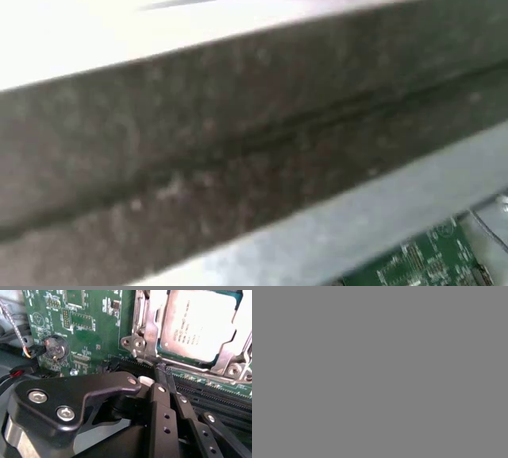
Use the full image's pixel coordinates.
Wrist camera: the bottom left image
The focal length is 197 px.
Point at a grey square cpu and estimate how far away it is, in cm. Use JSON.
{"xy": [198, 320], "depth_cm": 12.0}
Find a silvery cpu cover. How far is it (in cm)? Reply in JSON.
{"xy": [151, 333], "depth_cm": 13.6}
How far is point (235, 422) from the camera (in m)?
0.16
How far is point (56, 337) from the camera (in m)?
0.17
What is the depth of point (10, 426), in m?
0.07
